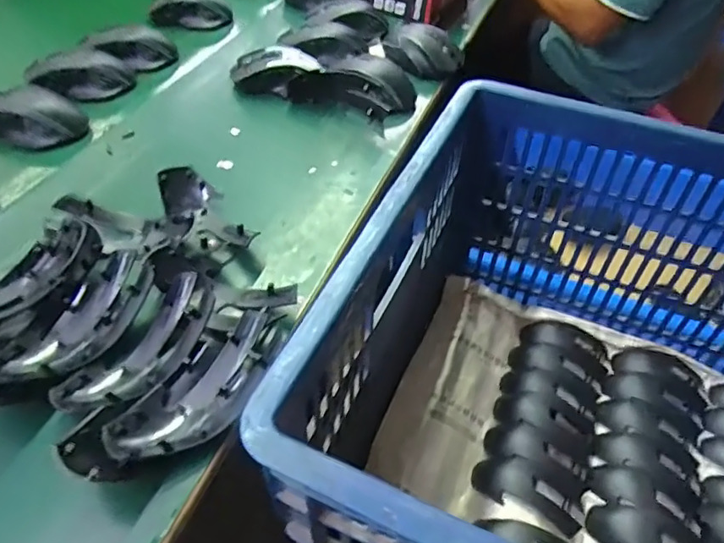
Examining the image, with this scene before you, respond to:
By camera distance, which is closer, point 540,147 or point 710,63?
point 540,147

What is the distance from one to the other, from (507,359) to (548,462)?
154mm

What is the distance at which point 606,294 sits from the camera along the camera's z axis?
67.6 cm

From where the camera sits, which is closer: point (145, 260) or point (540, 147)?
point (145, 260)

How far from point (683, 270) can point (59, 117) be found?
0.71m

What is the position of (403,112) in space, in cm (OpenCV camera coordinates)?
(4.9, -18.5, 61.8)

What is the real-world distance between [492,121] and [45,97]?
0.47 metres

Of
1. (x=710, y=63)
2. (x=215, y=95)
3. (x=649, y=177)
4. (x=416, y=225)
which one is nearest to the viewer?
(x=416, y=225)

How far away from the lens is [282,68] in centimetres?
60.5

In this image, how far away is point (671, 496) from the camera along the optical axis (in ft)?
1.90

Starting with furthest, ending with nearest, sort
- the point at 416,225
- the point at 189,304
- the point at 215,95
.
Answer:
the point at 215,95
the point at 416,225
the point at 189,304

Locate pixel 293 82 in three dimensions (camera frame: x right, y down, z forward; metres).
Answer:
(-0.077, -0.215, 0.606)

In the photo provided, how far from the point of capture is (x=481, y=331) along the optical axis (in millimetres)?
720

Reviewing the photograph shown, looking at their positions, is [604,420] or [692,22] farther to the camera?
[692,22]

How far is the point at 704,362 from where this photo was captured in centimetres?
68.4

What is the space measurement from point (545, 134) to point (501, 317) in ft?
0.89

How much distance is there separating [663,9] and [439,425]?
2.675 feet

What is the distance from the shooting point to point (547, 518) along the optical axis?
55.6 cm

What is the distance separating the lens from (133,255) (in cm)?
40.7

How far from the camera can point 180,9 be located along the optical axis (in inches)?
27.62

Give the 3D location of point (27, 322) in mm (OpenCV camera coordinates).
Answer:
(-237, 36, 385)

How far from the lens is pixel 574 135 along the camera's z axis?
0.56 metres

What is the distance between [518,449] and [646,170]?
0.34m
